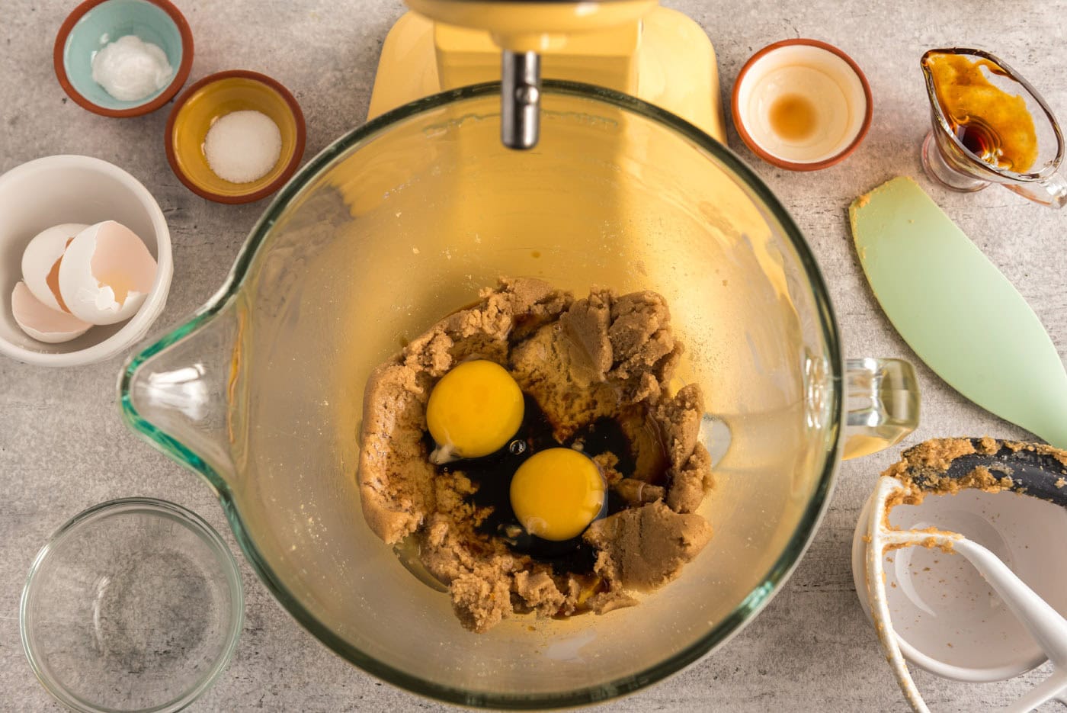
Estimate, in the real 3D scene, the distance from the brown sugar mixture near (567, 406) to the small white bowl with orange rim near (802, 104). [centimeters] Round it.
19
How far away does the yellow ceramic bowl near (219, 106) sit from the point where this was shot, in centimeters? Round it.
53
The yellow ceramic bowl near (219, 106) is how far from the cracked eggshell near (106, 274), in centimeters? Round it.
9
